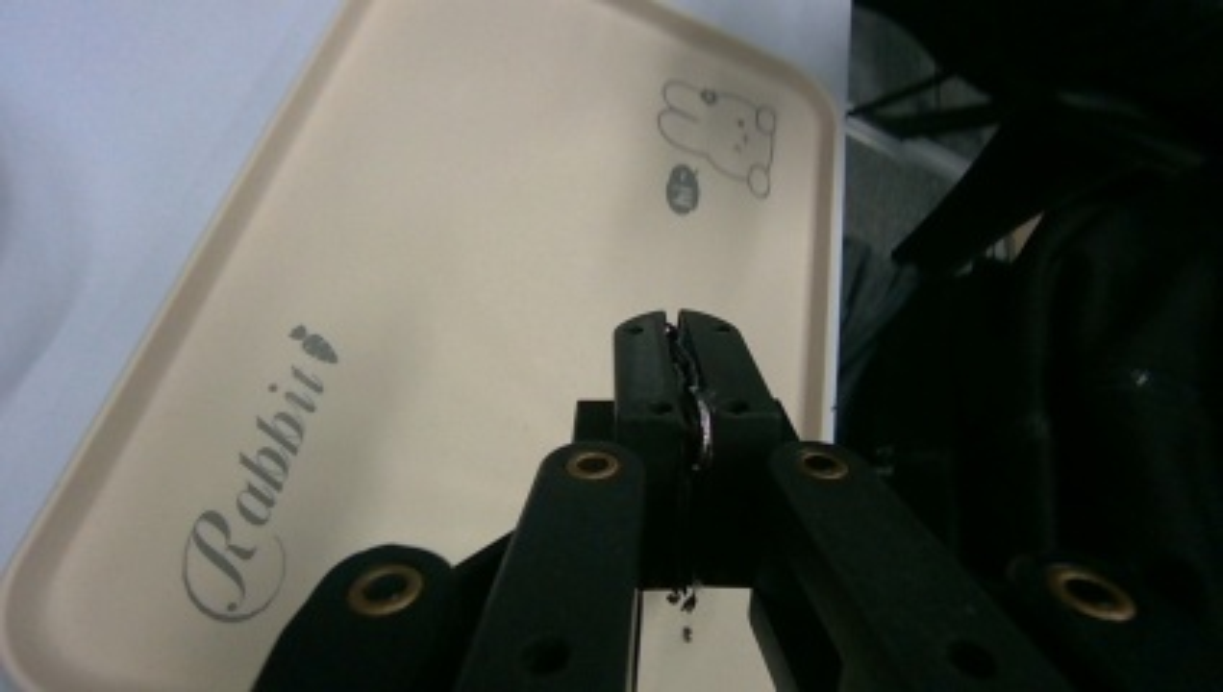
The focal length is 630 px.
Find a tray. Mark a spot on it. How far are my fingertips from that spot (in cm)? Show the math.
Where the fingertips would meet: at (664, 388), depth ~ 11.4 cm
Tray: at (540, 165), depth ~ 30.2 cm
Forward = object depth - fingertip depth = 30.2 - 11.4 = 18.8 cm
Right of the fingertips ~ -4.4 cm
Down from the fingertips ~ -9.5 cm
Total distance = sqrt(forward**2 + right**2 + down**2) = sqrt(18.8**2 + (-4.4)**2 + (-9.5)**2) = 21.5 cm
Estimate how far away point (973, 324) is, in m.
0.355
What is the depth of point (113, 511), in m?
0.196
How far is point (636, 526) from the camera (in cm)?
6.2
